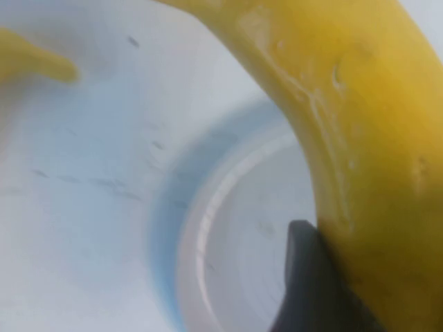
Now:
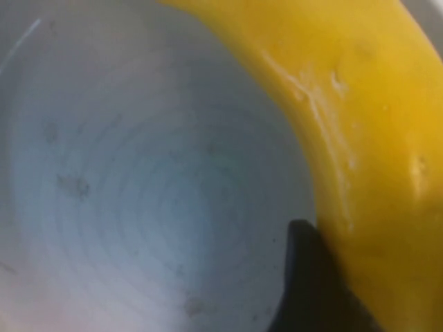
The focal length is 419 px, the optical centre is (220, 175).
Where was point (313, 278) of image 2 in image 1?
on the gripper
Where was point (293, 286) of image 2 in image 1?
on the gripper
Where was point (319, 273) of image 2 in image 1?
on the gripper
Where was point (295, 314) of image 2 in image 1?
on the gripper
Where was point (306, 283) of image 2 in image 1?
on the gripper
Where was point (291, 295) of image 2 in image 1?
on the gripper
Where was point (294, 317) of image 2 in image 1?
on the gripper
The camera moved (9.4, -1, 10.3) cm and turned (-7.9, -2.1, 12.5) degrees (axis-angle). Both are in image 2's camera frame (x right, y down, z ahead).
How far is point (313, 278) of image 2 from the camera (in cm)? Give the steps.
Match in image 1: it moves with the camera, so can't triangulate
Estimated depth ≈ 8.4 cm
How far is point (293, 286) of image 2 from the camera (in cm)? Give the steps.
Match in image 1: it moves with the camera, so can't triangulate
Estimated depth ≈ 8.1 cm
